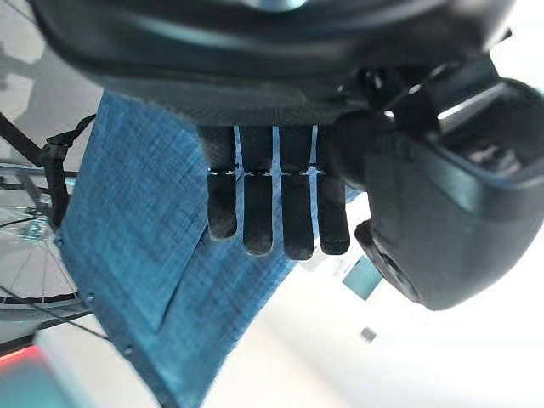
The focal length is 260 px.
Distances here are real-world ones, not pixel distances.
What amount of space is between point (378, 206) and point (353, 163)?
1.5cm

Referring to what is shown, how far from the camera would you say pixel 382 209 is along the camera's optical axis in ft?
0.237

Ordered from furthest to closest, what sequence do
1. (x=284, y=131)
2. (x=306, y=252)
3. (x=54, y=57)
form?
(x=54, y=57), (x=306, y=252), (x=284, y=131)

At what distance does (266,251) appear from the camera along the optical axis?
13.3 cm

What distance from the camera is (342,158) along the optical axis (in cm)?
7.1

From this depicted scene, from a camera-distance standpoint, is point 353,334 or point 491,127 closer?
point 491,127

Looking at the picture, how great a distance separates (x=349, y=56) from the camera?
1.71 inches

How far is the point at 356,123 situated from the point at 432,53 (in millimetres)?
21

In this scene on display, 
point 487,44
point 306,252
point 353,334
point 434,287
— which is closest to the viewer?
point 487,44

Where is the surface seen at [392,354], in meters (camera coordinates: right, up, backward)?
(0.725, -0.953, -1.710)

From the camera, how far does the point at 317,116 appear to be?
0.064m

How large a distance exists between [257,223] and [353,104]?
0.284 ft

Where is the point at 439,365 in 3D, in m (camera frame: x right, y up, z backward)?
(0.975, -0.955, -1.594)

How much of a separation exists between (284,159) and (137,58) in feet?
0.245

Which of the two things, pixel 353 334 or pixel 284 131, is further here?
pixel 353 334

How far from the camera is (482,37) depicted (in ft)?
0.130

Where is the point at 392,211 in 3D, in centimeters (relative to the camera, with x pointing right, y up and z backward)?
(2.9, 0.0, -6.8)

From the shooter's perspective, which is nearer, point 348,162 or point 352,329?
point 348,162

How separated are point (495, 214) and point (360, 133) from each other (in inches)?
1.29

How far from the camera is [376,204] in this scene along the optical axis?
0.074 metres

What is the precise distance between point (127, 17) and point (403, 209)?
0.069m

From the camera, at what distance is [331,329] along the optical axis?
1810 millimetres

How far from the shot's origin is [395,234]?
70mm
